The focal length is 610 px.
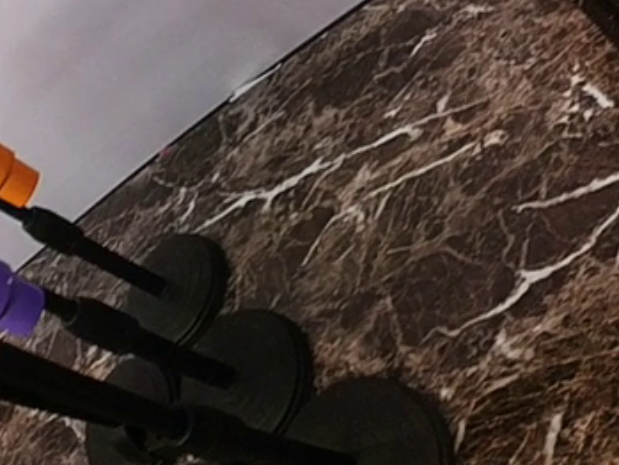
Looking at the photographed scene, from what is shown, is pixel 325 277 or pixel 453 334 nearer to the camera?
pixel 453 334

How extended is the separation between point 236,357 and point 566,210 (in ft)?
0.766

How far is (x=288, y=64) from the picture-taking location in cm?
55.6

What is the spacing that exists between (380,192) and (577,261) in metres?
0.152

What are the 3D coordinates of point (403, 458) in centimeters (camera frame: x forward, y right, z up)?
(30.6, 5.0, -12.0)

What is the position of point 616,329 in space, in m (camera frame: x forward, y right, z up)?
(0.283, 0.158, -0.050)

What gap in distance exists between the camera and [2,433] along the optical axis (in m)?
0.581

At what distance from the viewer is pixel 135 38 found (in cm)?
54.4

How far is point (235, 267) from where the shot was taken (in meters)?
0.477

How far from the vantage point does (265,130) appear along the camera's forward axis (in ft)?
1.747

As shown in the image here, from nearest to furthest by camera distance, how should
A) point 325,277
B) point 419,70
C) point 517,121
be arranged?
point 517,121, point 325,277, point 419,70

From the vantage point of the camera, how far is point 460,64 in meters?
0.428

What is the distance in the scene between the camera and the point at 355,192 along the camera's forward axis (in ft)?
1.428

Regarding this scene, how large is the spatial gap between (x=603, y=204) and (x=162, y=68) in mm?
431

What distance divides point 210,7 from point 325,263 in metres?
0.277

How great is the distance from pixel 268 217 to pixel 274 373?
0.140 meters

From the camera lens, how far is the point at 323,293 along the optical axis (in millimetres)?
410

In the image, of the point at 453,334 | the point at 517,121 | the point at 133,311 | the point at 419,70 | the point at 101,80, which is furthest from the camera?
the point at 101,80

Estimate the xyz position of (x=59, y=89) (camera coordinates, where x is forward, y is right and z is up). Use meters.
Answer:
(0.568, -0.252, 0.144)

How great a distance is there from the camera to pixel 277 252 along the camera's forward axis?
45.4 centimetres

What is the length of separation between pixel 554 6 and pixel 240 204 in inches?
11.68

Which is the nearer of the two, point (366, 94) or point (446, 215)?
point (446, 215)

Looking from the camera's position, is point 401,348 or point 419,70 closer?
point 401,348
